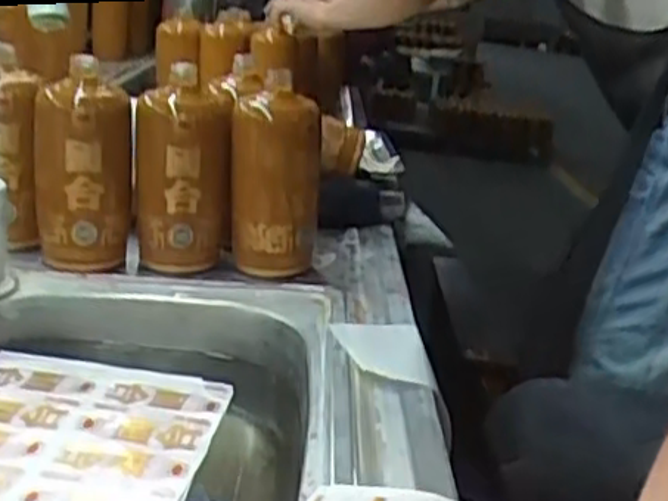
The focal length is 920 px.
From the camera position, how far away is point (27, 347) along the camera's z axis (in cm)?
76.8

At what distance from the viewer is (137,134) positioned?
785 mm

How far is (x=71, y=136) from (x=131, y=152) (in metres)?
0.051

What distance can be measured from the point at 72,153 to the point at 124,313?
0.143 m

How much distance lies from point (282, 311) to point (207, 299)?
6.9cm

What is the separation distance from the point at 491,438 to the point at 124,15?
108.6 centimetres

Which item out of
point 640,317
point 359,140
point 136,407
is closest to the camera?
point 136,407

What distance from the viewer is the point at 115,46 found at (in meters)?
1.896

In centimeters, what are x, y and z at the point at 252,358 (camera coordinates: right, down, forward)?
(-6.9, 9.2, 78.5)

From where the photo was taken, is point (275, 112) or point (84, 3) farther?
point (84, 3)

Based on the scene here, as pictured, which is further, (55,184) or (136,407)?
(55,184)

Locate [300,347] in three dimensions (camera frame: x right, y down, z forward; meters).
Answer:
(-0.028, 0.079, 0.752)

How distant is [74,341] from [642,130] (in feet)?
3.688

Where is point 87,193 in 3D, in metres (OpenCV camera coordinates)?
(-0.213, -0.049, 0.804)

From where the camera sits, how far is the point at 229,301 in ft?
2.652

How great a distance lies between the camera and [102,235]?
82.6 cm

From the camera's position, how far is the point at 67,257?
0.807 metres

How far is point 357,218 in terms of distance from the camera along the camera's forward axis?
107.6cm

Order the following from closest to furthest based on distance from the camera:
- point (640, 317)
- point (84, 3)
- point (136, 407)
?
point (136, 407) < point (640, 317) < point (84, 3)

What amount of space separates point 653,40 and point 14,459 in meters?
1.173

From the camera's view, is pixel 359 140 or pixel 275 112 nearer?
pixel 275 112

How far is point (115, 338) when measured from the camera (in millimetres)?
802

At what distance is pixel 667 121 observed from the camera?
1.283 metres
